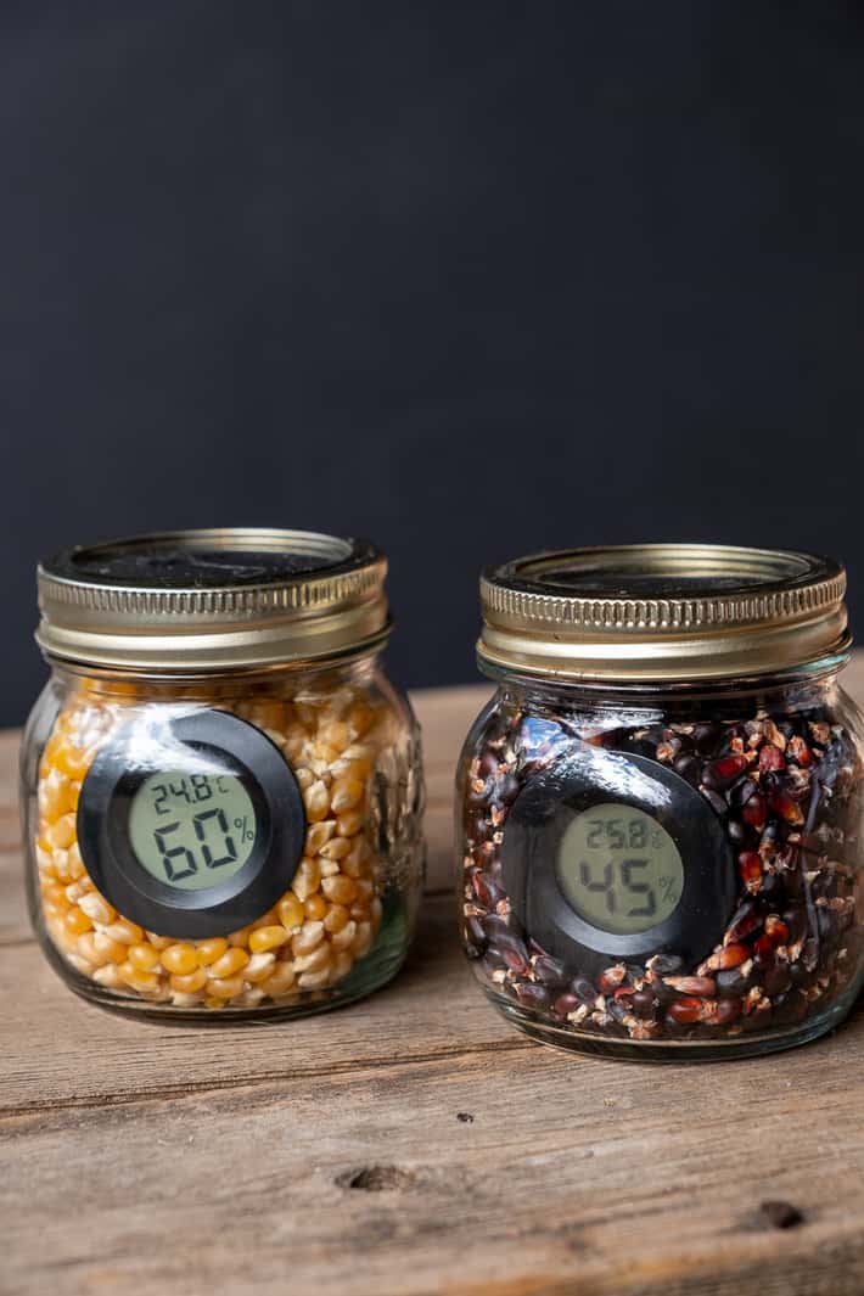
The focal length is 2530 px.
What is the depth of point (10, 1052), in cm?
52.6
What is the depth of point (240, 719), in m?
0.515
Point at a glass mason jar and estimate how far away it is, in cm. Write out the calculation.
Pixel: (220, 775)
Endpoints: (208, 534), (236, 1020)
Apparent span = √((236 - 208)² + (1020 - 534)²) = 487 px
Physical span ≈ 10.0 cm
Distance = focal length · physical span / apparent span = 2530 · 10.0 / 487 = 52.0 cm
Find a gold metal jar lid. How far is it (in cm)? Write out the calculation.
Pixel: (663, 612)
Endpoints: (484, 617), (845, 610)
Apparent span = √((845 - 484)² + (617 - 610)²) = 361 px
Physical span ≈ 7.0 cm
Distance = focal length · physical span / apparent span = 2530 · 7.0 / 361 = 49.1 cm
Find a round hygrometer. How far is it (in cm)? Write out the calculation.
Pixel: (616, 860)
Endpoints: (511, 809), (727, 915)
Apparent span = √((727 - 511)² + (915 - 809)²) = 241 px
Physical span ≈ 4.7 cm
Distance = focal length · physical span / apparent span = 2530 · 4.7 / 241 = 49.3 cm
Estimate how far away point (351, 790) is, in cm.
52.1
